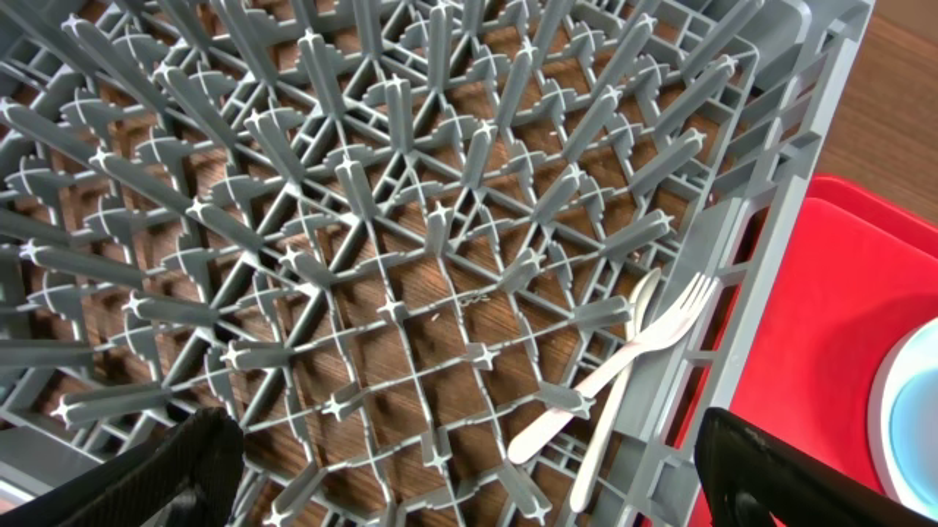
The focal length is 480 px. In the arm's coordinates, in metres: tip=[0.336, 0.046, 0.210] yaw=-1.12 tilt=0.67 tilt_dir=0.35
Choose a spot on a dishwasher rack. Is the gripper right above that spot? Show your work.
Dishwasher rack: at (365, 220)
Going straight down, the gripper lands at: (438, 386)
Error right in the picture: about -0.051 m
Error up in the picture: about 0.107 m
Picture right, in the arm's axes = (cos(yaw), sin(yaw)) = (cos(-1.12), sin(-1.12)) = (0.436, -0.900)
Picture up, in the arm's axes = (-sin(yaw), cos(yaw)) = (0.900, 0.436)
Move = error right * picture right + error up * picture up = -0.051 * (0.436, -0.900) + 0.107 * (0.900, 0.436) = (0.074, 0.093) m
Target = tip + move = (0.336, 0.046) + (0.074, 0.093) = (0.410, 0.139) m
Length of the move = sqrt(0.074^2 + 0.093^2) = 0.119 m
Lined up (within 0.02 m)? 0.119 >= 0.02, so no
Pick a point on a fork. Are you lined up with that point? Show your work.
Fork: at (689, 306)
Going straight down, the gripper lands at: (438, 386)
Error right in the picture: about 0.142 m
Error up in the picture: about 0.048 m
Picture right, in the arm's axes = (cos(yaw), sin(yaw)) = (cos(-1.12), sin(-1.12)) = (0.436, -0.900)
Picture up, in the arm's axes = (-sin(yaw), cos(yaw)) = (0.900, 0.436)
Move = error right * picture right + error up * picture up = 0.142 * (0.436, -0.900) + 0.048 * (0.900, 0.436) = (0.105, -0.107) m
Target = tip + move = (0.336, 0.046) + (0.105, -0.107) = (0.441, -0.061) m
Length of the move = sqrt(0.105^2 + (-0.107)^2) = 0.150 m
Lined up (within 0.02 m)? 0.150 >= 0.02, so no
